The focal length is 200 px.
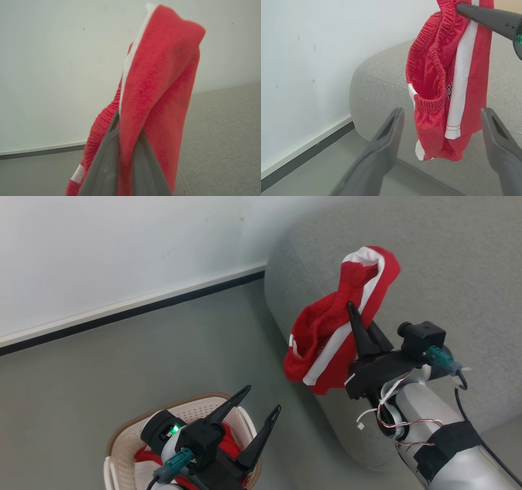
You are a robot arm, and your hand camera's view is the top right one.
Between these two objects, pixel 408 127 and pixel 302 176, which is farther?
pixel 302 176

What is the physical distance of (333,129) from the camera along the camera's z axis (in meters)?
0.731

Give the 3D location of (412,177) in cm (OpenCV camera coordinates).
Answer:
(6.4, 25.3, 59.9)

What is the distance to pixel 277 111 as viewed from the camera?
0.583 m

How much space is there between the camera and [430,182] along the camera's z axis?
1.891 ft

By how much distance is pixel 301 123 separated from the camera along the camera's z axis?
0.647m

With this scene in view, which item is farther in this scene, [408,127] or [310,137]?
[310,137]

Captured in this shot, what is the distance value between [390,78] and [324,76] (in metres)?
0.250

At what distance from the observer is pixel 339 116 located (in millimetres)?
744

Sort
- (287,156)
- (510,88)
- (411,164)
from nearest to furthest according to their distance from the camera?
(510,88) → (411,164) → (287,156)

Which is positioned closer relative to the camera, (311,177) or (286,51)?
(286,51)

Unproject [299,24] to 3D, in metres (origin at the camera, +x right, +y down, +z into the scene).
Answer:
(-0.224, -0.184, 0.552)

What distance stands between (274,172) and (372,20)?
56.1 centimetres

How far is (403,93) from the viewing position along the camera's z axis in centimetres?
46.4

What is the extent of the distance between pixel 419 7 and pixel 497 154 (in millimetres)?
885

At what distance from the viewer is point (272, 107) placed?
1.874ft

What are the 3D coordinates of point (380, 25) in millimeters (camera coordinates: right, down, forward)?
(-34, -267, 746)

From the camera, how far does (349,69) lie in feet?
2.330

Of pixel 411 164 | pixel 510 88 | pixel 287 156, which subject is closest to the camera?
pixel 510 88

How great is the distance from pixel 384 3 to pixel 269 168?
0.628 meters

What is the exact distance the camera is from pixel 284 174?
652 millimetres

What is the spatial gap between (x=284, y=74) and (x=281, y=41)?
0.084 metres

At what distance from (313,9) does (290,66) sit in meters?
0.160
